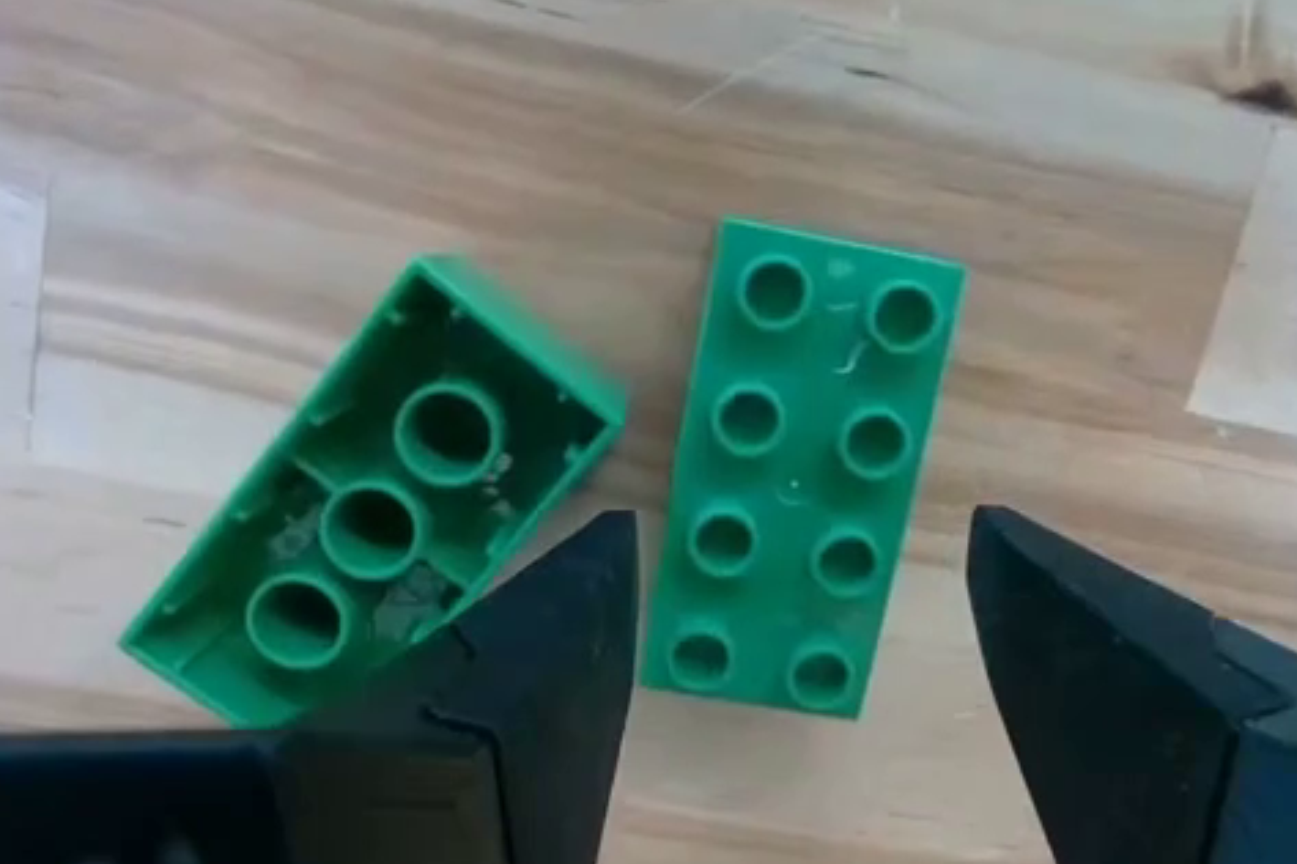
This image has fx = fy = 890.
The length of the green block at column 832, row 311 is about 0.06 meters.
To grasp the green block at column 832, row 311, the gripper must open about 0.03 meters.
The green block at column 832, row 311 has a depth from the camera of 0.11 meters.
